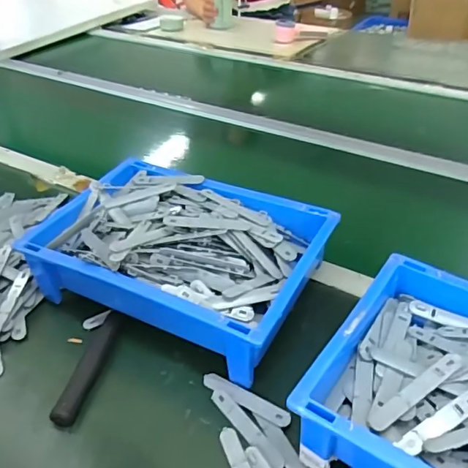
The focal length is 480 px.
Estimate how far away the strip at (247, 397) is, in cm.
45.4
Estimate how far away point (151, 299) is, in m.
0.504
